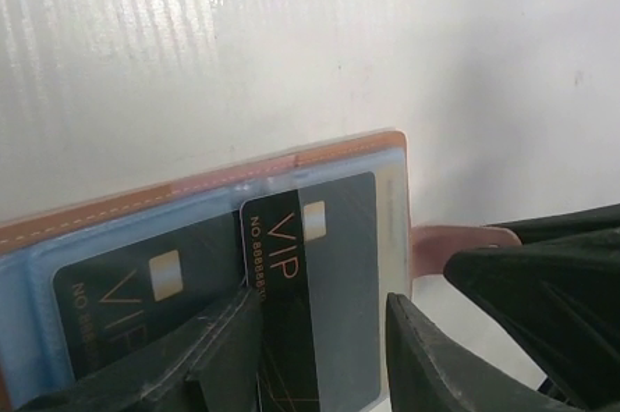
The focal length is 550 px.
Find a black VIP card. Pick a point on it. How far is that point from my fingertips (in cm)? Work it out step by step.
Where the fingertips would meet: pixel (329, 292), depth ≈ 15.0 cm
Black VIP card: pixel (123, 297), depth ≈ 12.3 cm
Ahead = object depth − fingertip depth = 12.3 − 15.0 = -2.7 cm
Right of the fingertips ≈ -4.7 cm
Down from the fingertips ≈ -0.1 cm
Distance = √(ahead² + right² + down²) = √((-2.7)² + (-4.7)² + (-0.1)²) = 5.4 cm
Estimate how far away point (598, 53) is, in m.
0.366
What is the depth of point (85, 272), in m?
0.115
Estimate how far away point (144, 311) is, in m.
0.128
